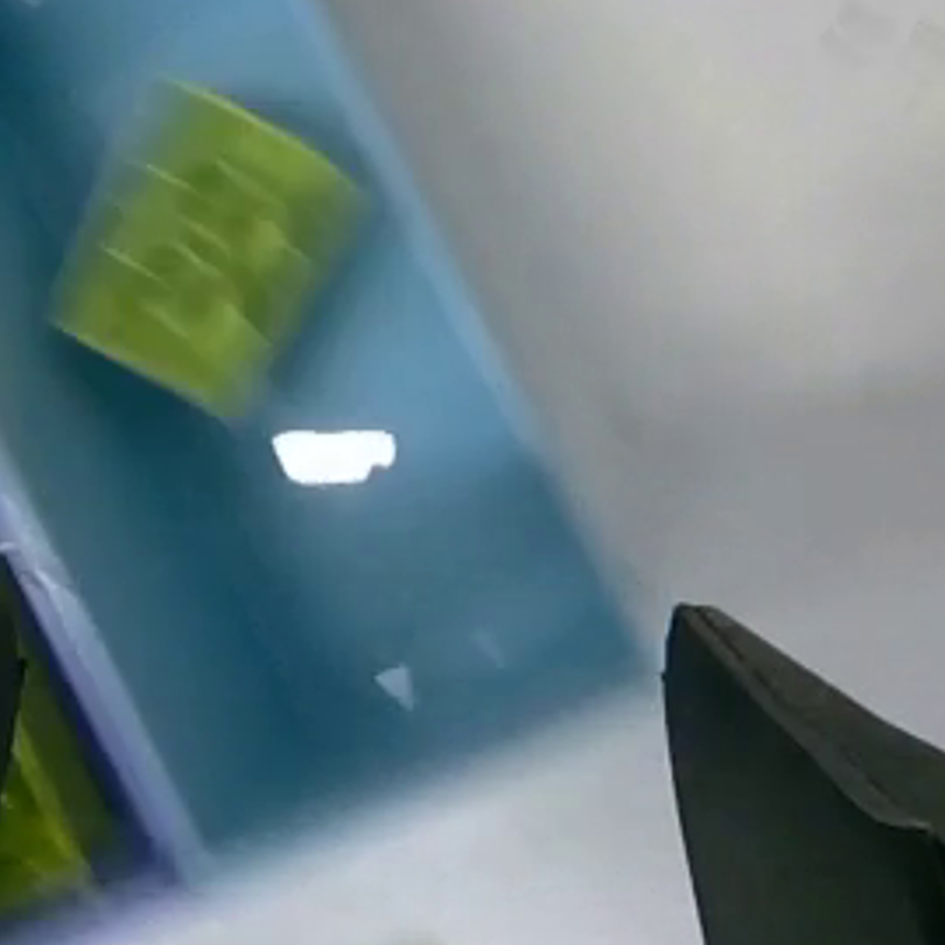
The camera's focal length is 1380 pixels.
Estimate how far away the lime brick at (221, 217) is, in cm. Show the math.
Actual span ≈ 4.8 cm
Endpoints: (133, 370), (275, 125)
Span in pixels = √((275 − 133)² + (370 − 125)²) = 283 px
Depth = focal length × actual span / span in pixels = 1380 × 4.8 / 283 = 23.4 cm
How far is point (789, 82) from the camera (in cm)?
24.8
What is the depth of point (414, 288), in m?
0.257
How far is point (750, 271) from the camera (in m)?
0.250
